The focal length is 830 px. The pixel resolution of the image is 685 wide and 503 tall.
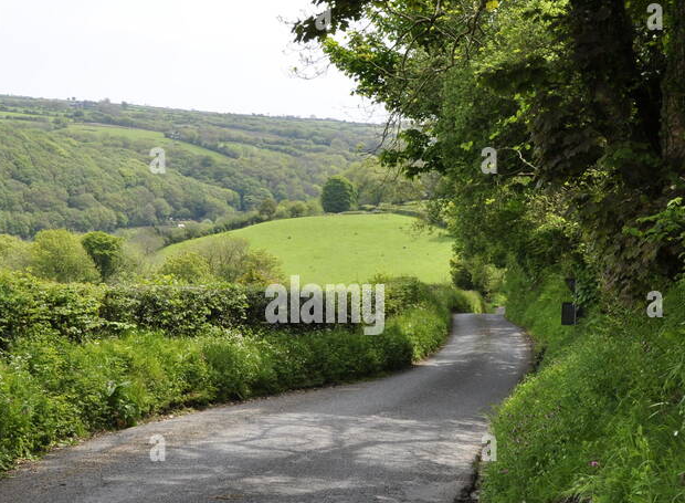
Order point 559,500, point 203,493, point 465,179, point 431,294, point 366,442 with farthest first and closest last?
point 431,294 > point 465,179 > point 366,442 > point 203,493 > point 559,500

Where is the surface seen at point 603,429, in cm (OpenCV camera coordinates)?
(234, 160, 736)

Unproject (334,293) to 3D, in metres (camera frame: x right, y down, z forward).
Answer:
(-0.29, 1.47, 28.30)

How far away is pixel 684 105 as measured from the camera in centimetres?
942

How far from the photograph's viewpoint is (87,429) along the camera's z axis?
12827 mm

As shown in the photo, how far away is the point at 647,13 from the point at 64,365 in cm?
1018

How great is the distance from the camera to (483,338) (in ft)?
140

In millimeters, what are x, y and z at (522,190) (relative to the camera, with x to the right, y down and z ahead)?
(3123, -1016, 14847)

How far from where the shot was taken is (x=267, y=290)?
78.7 feet

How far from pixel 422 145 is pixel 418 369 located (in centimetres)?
839

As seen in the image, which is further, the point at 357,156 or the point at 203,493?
the point at 357,156

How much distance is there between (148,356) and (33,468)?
18.9ft

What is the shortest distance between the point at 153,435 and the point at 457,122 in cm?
1034

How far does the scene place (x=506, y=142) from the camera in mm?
13470

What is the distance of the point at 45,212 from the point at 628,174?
7128 cm

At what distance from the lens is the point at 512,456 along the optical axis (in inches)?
330

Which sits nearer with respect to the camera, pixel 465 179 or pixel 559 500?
pixel 559 500

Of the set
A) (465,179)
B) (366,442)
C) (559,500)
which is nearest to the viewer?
(559,500)

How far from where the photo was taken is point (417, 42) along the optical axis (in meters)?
15.4

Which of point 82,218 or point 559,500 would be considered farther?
point 82,218

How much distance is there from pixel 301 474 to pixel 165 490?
188 centimetres

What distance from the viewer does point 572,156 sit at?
983cm

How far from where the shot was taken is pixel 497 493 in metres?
8.12
